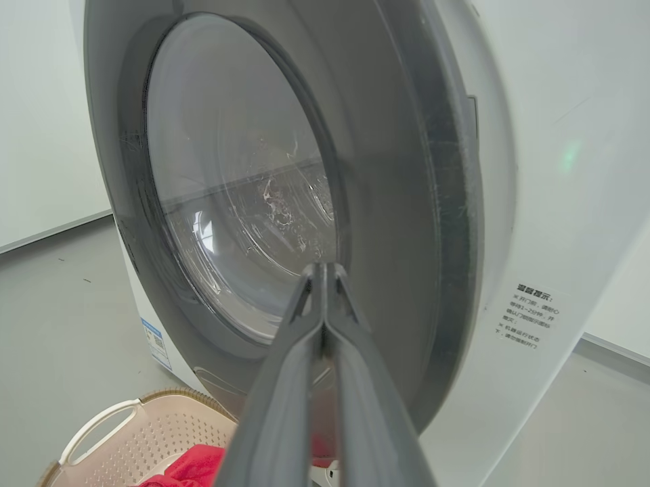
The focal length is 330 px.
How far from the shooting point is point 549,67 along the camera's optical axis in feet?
0.56

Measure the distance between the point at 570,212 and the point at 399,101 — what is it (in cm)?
12.0

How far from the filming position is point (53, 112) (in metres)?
0.81

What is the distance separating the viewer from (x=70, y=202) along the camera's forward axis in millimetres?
923

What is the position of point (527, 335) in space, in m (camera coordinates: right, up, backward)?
(0.133, -0.060, -0.219)

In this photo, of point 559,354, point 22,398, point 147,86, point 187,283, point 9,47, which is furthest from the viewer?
point 9,47

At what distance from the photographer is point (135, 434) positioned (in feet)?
1.36

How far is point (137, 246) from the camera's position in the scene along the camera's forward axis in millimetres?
403

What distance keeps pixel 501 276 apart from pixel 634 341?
0.75 m

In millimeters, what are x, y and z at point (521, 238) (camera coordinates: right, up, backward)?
(117, 3, -204)

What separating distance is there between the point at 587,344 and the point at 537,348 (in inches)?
32.69

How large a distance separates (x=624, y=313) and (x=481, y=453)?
647 mm

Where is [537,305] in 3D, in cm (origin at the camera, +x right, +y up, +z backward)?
(13.3, -3.9, -21.0)

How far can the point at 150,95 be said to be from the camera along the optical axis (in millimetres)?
324

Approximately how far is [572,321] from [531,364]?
0.04m

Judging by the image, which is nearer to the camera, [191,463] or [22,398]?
[191,463]

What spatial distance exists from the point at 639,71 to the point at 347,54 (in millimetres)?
131

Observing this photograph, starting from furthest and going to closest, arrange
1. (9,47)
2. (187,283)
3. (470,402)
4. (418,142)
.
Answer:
(9,47)
(187,283)
(470,402)
(418,142)

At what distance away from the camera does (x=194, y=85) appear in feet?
1.02

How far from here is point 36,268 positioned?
0.86m

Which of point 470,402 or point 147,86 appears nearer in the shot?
point 470,402

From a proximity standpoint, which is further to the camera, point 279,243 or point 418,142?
point 279,243

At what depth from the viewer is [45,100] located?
0.79 m
